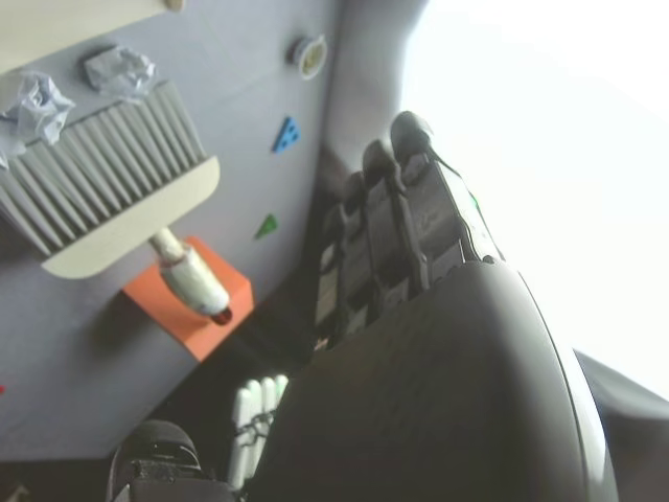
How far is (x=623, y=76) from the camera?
1.096ft

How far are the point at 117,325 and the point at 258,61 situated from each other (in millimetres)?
364

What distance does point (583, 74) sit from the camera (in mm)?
352

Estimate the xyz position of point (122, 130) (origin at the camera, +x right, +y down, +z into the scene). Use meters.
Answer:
(-0.178, -0.104, 0.259)

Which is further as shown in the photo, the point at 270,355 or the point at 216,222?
the point at 270,355

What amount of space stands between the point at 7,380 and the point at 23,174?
0.254 meters

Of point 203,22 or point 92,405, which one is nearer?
point 203,22

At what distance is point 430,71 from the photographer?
0.416 m

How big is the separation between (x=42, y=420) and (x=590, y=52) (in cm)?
75.8

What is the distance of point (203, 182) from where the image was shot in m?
0.323

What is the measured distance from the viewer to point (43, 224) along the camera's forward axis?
0.238m

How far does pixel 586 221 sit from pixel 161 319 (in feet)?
1.832

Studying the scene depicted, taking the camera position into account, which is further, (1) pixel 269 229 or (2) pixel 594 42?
(1) pixel 269 229

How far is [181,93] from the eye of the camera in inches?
11.71

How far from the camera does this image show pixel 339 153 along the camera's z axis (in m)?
0.596

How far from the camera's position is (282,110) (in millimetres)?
433

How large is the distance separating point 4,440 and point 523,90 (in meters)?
0.727

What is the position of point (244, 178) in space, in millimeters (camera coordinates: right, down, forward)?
(-152, -119, 460)

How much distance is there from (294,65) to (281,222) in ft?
1.000

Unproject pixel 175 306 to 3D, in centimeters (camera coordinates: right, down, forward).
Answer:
(-21.5, 4.7, 40.5)

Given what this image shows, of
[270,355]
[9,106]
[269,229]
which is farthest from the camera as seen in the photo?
[270,355]

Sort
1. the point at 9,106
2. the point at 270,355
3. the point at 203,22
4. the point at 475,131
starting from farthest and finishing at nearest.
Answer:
the point at 270,355 > the point at 475,131 > the point at 203,22 > the point at 9,106

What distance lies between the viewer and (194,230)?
445mm
